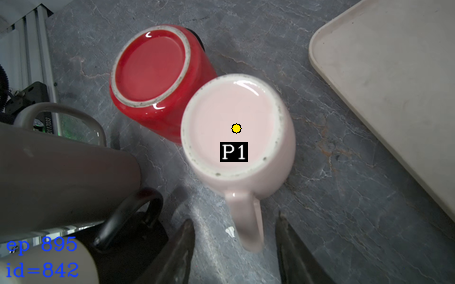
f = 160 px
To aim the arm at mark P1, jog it 0.1 inches right and 2.1 inches up.
